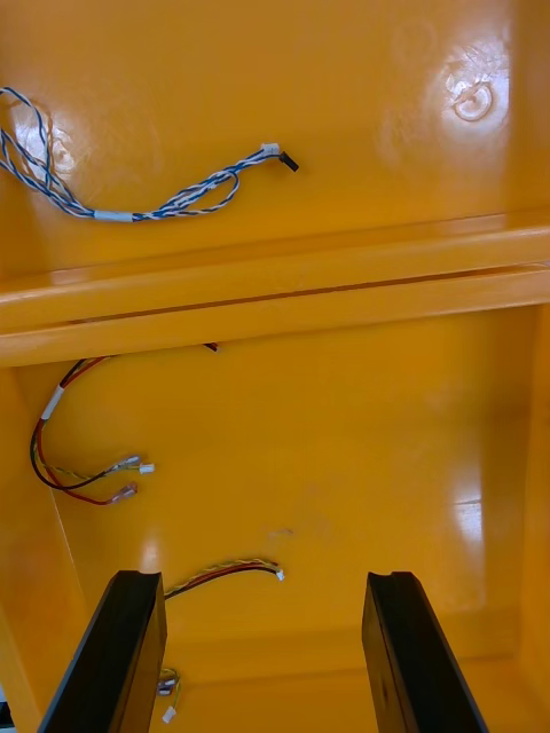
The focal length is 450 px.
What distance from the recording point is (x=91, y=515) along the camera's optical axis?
285 mm

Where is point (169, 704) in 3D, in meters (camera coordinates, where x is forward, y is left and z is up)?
(0.318, 0.068, -0.241)

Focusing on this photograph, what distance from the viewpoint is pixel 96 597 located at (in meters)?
0.304

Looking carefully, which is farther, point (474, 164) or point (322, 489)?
point (322, 489)

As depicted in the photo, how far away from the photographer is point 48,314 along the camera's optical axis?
0.612 ft

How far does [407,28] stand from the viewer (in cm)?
21.4

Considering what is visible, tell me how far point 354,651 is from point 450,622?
71 mm

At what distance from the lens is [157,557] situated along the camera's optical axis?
0.969 ft

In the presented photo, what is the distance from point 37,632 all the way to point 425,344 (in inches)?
10.85

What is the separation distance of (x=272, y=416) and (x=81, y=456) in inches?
4.65

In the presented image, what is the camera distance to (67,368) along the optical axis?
25.7cm

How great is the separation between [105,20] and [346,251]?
0.162 metres

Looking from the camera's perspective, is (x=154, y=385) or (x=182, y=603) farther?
(x=182, y=603)

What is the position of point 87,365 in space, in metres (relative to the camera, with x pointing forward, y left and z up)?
(0.256, 0.100, 0.000)

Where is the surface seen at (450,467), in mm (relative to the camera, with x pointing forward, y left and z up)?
(283, -117, -64)

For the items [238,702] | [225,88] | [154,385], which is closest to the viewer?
[225,88]

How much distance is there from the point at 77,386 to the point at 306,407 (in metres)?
0.134

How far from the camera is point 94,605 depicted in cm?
30.6

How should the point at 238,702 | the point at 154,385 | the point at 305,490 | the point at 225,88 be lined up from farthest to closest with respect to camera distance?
the point at 238,702 > the point at 305,490 > the point at 154,385 > the point at 225,88

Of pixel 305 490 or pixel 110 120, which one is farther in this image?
pixel 305 490

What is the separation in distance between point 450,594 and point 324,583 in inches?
3.52

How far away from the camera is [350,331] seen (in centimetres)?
25.6

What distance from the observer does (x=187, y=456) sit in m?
0.275
